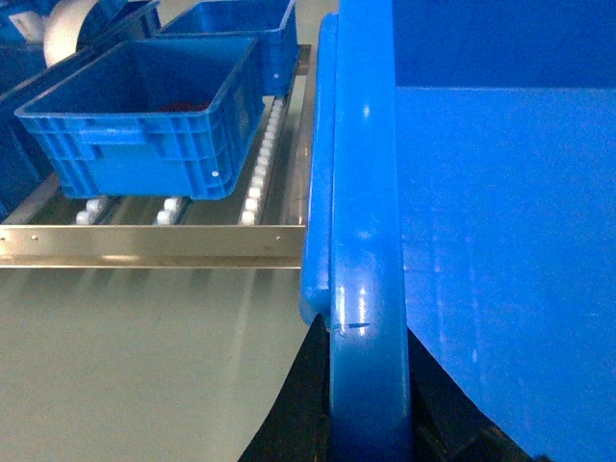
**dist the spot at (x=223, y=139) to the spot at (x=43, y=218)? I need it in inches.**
That's roughly 14.1 in.

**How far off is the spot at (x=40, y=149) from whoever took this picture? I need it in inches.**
Somewhere near 27.0 in.

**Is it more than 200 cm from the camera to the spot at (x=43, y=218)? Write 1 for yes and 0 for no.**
0

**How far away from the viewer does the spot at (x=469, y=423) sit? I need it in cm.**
I'd say 6.4 cm.

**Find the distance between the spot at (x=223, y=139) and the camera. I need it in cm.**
Maybe 65.5 cm.

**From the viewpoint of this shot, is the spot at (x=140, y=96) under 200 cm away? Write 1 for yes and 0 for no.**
1

